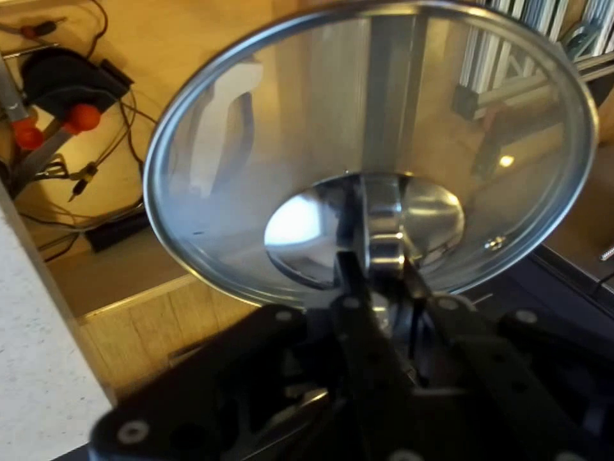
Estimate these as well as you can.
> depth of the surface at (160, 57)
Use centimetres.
39.0 centimetres
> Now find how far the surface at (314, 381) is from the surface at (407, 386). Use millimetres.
40 millimetres
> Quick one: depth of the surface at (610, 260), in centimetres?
164.0 centimetres
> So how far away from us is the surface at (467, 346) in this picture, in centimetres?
10.3 centimetres
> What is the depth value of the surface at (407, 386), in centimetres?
9.1 centimetres
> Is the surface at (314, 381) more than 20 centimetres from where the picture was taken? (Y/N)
N
